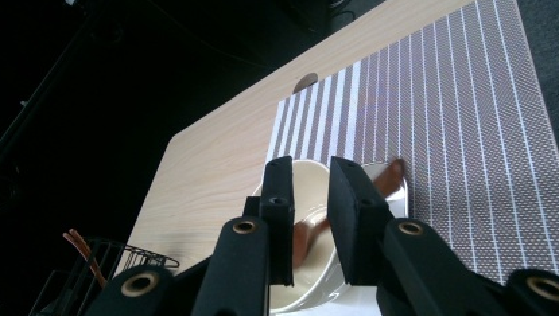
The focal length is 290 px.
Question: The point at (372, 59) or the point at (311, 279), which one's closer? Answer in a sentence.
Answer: That would be the point at (311, 279).

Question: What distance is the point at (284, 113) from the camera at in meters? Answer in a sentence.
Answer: Its depth is about 0.443 meters.

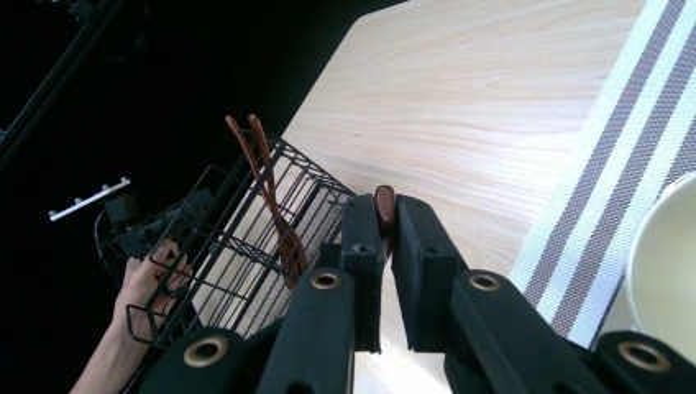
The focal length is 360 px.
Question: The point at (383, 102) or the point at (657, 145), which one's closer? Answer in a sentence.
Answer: That would be the point at (657, 145).

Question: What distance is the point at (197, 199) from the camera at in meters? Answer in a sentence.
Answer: Its depth is about 0.436 meters.

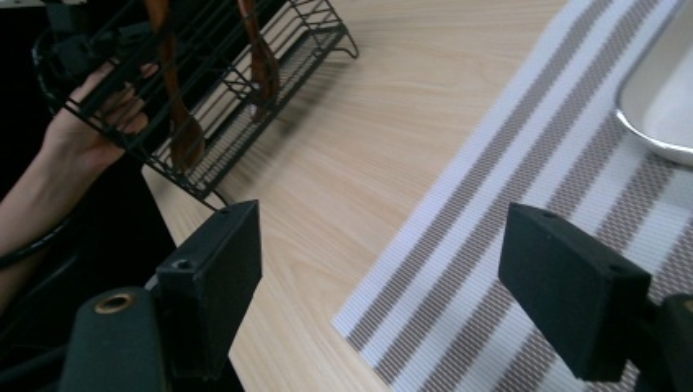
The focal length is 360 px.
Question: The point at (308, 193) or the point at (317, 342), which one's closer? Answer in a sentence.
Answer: That would be the point at (317, 342).

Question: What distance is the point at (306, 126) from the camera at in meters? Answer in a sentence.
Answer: Its depth is about 0.327 meters.

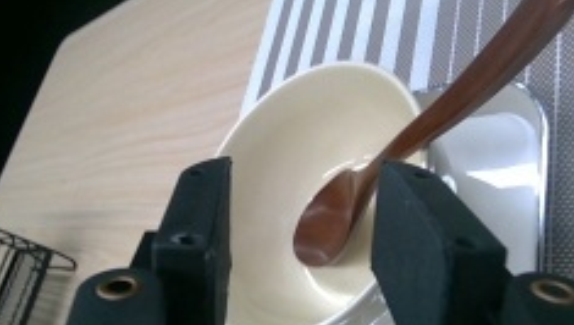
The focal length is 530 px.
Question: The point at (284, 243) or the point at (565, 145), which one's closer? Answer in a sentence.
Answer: That would be the point at (565, 145).

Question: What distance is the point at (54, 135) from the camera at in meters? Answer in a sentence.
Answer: Its depth is about 0.642 meters.

